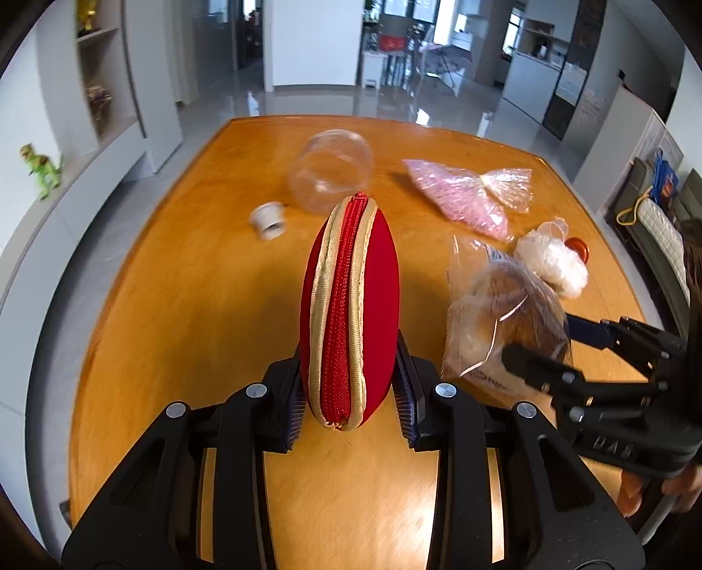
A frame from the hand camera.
Give the 3D distance separating the red zippered pouch located at (347, 303) and the point at (164, 453).

around 0.066 metres

Locate the wooden table with one point.

(176, 307)

Please compute the straight-line distance between the point at (283, 155) and the point at (189, 130).

around 1.731 metres

Find which of the point at (347, 71) and the point at (565, 215) lies farther from the camera.

the point at (347, 71)

